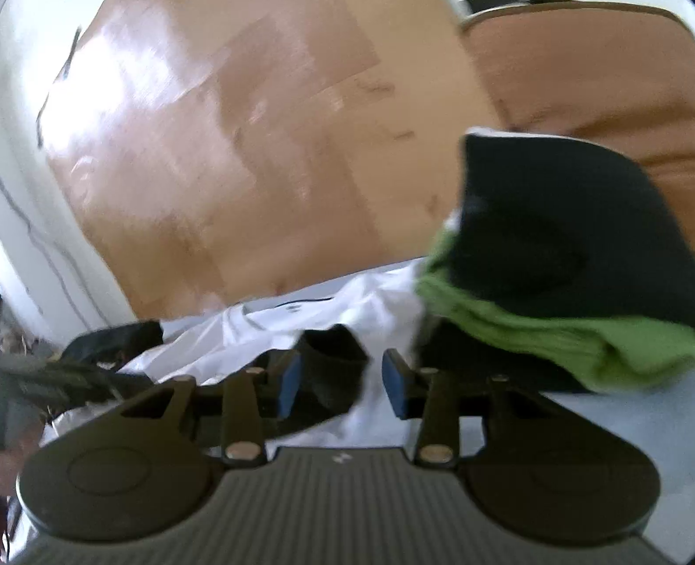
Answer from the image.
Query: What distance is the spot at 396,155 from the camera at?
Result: 32.8 cm
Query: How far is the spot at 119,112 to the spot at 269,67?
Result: 27.6 cm
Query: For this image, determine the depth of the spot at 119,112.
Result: 37.0 cm
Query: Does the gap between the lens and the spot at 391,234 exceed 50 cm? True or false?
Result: False
